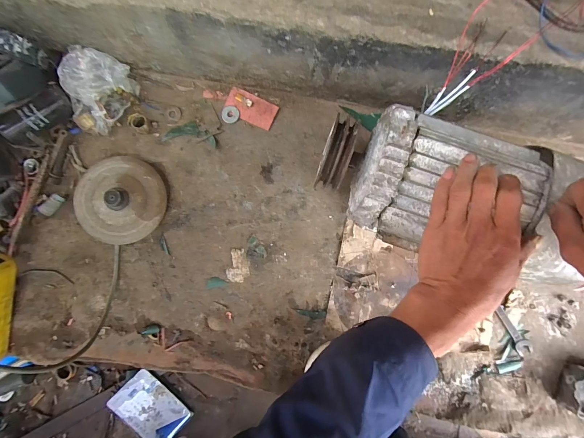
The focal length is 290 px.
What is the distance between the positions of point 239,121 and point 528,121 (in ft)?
1.616

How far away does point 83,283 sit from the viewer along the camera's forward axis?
0.482 metres

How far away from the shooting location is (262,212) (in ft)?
1.639

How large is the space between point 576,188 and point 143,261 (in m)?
0.576

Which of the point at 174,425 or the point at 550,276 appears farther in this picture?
the point at 174,425

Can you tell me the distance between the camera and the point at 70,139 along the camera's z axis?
19.04 inches

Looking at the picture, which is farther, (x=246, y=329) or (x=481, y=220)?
(x=246, y=329)

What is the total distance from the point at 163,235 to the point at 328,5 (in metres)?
0.418

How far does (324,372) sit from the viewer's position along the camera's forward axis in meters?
0.270

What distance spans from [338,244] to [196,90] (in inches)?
14.69

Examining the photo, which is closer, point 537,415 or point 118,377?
point 537,415

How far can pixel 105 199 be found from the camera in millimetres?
460

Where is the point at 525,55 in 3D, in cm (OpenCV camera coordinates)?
(29.3, -20.6, 36.0)

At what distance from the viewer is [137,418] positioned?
626 millimetres

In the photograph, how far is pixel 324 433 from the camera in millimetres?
235

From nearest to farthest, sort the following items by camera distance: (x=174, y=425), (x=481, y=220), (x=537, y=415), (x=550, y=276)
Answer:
(x=481, y=220) → (x=550, y=276) → (x=537, y=415) → (x=174, y=425)

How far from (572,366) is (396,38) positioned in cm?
59.0

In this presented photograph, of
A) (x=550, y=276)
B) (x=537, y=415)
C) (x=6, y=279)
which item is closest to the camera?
(x=550, y=276)

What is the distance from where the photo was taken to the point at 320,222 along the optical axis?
501 millimetres

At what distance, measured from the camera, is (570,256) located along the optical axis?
26.8 centimetres

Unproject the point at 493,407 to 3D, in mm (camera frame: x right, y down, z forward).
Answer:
(338, 317, 481)

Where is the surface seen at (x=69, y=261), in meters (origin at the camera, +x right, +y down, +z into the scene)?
(-0.375, 0.073, 0.484)

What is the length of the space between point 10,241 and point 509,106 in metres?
0.834
